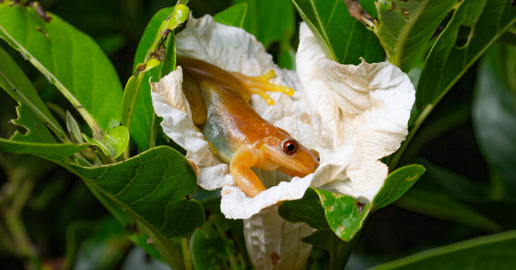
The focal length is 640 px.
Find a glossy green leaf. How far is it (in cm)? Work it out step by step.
Pixel: (144, 94)
Opposite edges: (140, 148), (157, 12)
Size in the image = √((157 − 140)² + (148 − 12)²) = 137 px
True size ≈ 3.5 cm
Distance from the camera = focal length × true size / size in the image = 640 × 3.5 / 137 = 16.4 cm
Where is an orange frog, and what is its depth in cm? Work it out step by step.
Pixel: (241, 124)
Opposite edges: (182, 58), (292, 176)
Size in the image = √((292 − 182)² + (176 − 58)²) = 161 px
True size ≈ 3.9 cm
Distance from the camera = focal length × true size / size in the image = 640 × 3.9 / 161 = 15.5 cm
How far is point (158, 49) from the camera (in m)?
0.143
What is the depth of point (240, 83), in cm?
16.3
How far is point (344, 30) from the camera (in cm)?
15.8
